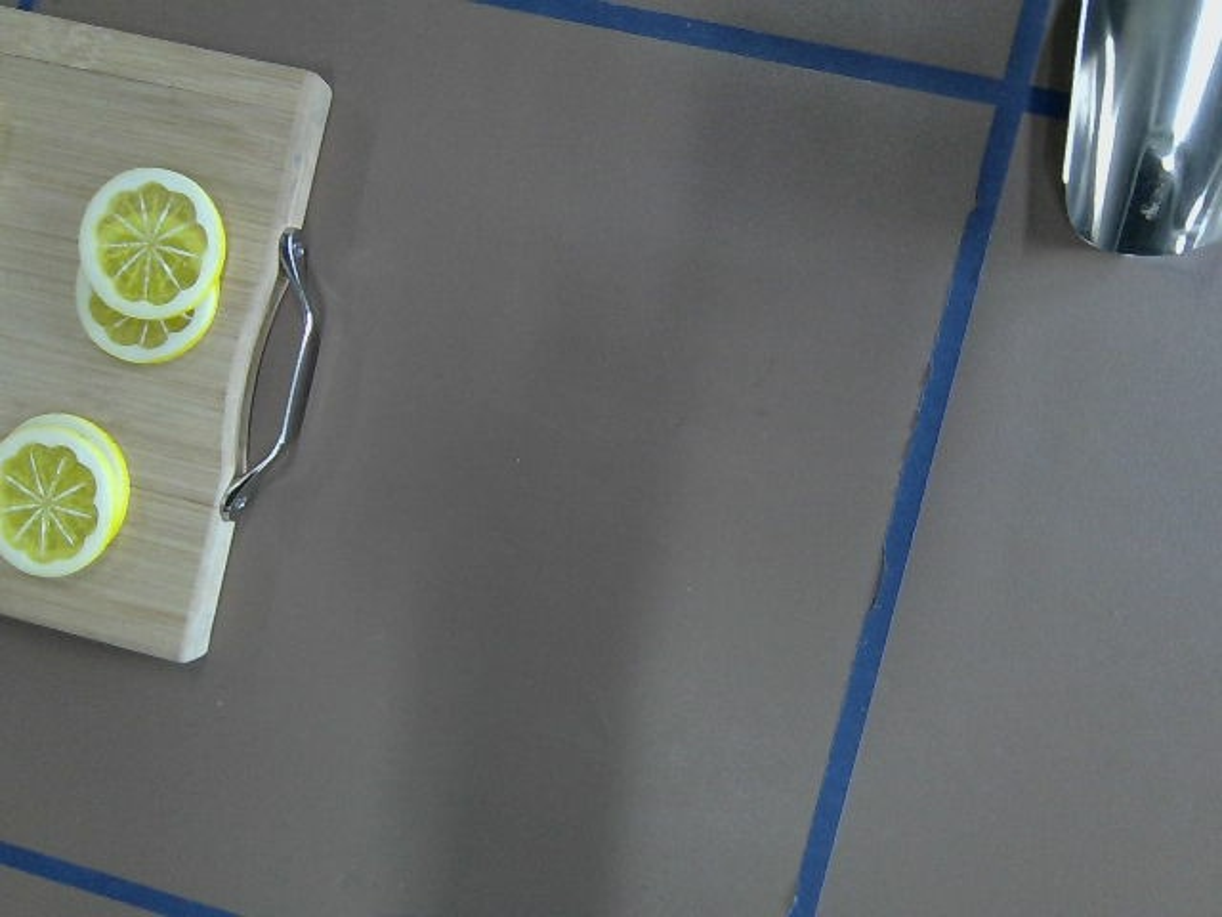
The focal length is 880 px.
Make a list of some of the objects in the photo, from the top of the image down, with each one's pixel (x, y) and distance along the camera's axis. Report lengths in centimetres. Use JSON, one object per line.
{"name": "wooden cutting board", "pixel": [81, 106], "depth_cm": 35.3}
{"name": "shiny metal cup", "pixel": [1142, 161], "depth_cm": 31.9}
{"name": "yellow lemon slice", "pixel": [151, 245], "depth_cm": 34.3}
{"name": "yellow lemon slice", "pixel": [128, 339], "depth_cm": 34.8}
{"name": "yellow lemon slice", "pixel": [75, 425], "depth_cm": 35.0}
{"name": "yellow lemon slice", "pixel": [62, 497], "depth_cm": 34.8}

